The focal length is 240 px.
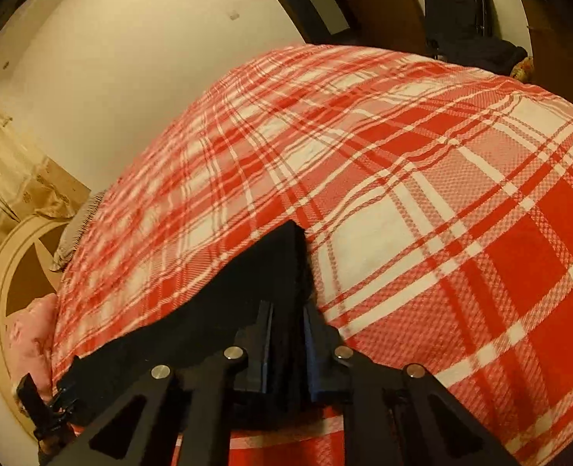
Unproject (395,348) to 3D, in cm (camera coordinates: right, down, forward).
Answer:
(4.2, 4.4, 7.7)

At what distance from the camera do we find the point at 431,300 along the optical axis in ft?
0.257

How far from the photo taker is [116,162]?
5.919 feet

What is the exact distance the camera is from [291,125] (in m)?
0.337

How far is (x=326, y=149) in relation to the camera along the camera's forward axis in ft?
0.741

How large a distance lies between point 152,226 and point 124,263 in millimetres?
113

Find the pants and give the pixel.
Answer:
[266, 272]

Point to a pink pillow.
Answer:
[30, 334]

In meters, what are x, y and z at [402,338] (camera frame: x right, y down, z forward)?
(0.045, 0.040, 0.078)

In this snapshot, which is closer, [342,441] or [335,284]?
[342,441]

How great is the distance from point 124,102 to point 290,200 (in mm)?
2329

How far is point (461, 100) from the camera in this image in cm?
14.2

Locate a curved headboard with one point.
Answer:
(7, 272)

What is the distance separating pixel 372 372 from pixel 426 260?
0.053 metres

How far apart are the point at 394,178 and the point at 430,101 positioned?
0.409ft

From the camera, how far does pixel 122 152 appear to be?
1819 millimetres

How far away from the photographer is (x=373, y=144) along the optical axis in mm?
176

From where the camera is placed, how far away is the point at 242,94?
0.640 meters

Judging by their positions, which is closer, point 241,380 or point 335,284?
point 241,380

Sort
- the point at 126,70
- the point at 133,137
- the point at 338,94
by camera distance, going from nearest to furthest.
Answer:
the point at 338,94 → the point at 126,70 → the point at 133,137
